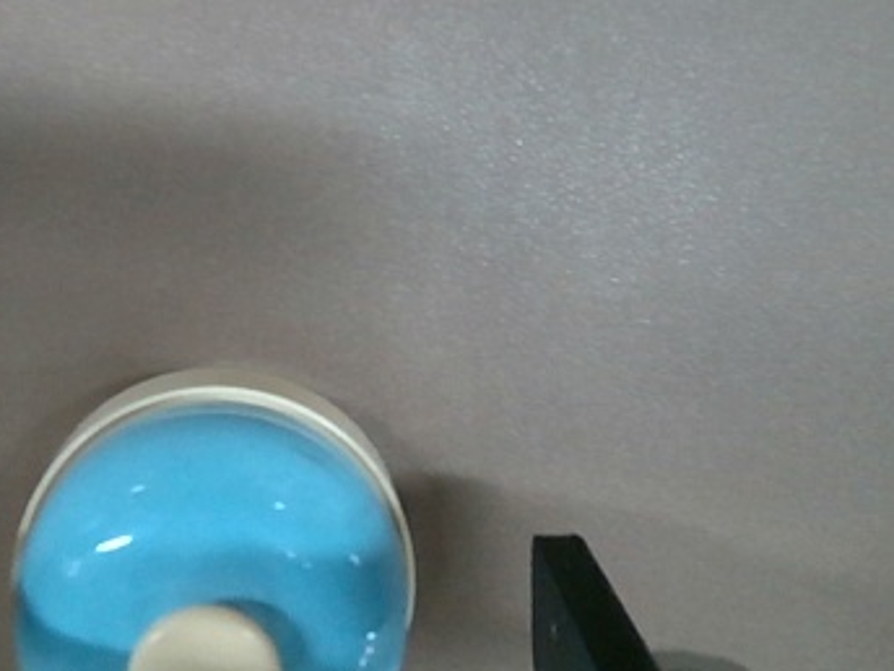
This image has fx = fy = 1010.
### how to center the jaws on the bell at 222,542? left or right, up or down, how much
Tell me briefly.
Approximately 0 mm to the left and 16 mm up.

